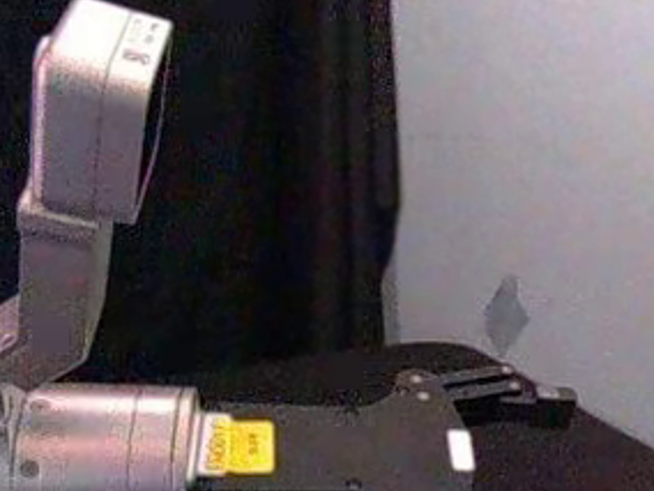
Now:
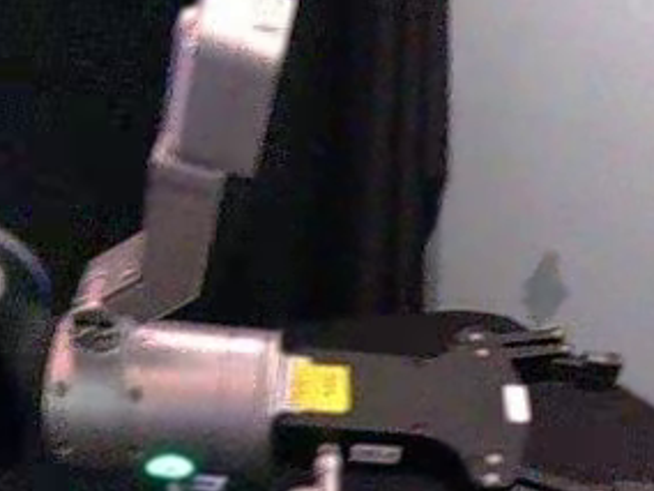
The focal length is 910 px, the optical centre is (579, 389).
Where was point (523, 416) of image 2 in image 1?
[468, 464]
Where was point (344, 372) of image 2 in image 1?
[268, 427]
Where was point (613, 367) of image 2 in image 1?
[567, 402]
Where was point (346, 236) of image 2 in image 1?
[299, 267]
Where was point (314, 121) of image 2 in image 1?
[259, 150]
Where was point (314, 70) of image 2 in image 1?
[256, 98]
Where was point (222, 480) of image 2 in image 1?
out of view
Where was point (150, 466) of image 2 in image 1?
out of view
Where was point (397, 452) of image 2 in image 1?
out of view
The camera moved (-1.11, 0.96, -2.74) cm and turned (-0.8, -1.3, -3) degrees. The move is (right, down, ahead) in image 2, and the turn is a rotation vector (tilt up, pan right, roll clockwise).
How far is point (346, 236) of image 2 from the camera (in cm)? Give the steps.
In image 1: (299, 267)
Lens distortion: small
With the camera's turn undone = (299, 267) rotated by (0.8, 1.3, 3) degrees = (328, 241)
Parallax in x = 328 - 346 = -18 px
Pixels from centre = 328 - 579 = -251 px
Depth = (focal length * move right - pixels from centre * move ahead) / parallax = (910 * (-1.11) - (-251) * (-2.74)) / (-18) = (-1010.1 - 687.74) / (-18) = -1697.84 / (-18) = 94.3 cm
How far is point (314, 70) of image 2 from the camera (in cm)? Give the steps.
In image 1: (256, 98)
Lens distortion: small
With the camera's turn undone = (256, 98) rotated by (0.8, 1.3, 3) degrees = (294, 70)
Parallax in x = 294 - 314 = -20 px
Pixels from centre = 294 - 579 = -285 px
Depth = (focal length * move right - pixels from centre * move ahead) / parallax = (910 * (-1.11) - (-285) * (-2.74)) / (-20) = (-1010.1 - 780.9) / (-20) = -1791 / (-20) = 89.5 cm
